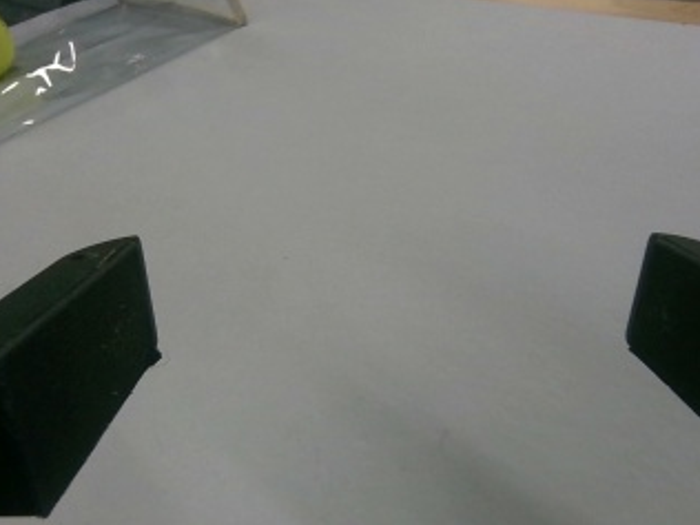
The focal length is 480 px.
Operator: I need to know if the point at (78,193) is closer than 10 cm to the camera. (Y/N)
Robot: N
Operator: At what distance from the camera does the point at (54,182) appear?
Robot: about 28 cm
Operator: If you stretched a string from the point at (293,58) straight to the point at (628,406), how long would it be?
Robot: about 32 cm
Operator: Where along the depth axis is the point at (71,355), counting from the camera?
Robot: about 7 cm
